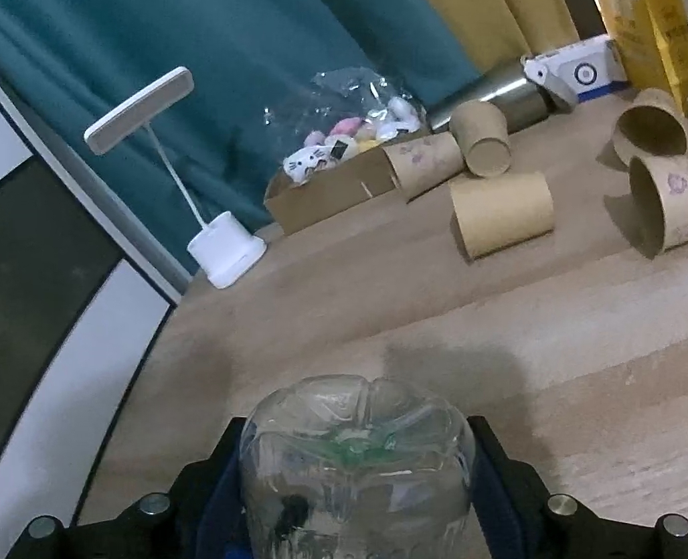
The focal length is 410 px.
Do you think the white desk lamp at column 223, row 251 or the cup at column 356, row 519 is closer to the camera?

The cup.

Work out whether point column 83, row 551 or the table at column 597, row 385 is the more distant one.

The table at column 597, row 385.

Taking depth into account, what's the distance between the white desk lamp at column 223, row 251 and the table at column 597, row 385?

552 mm.

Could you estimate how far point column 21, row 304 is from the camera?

441 mm.

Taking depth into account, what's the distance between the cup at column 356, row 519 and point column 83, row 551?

57 mm.

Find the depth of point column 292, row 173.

549 mm.

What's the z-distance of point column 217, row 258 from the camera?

628 mm.

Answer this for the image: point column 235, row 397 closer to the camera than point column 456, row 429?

No.

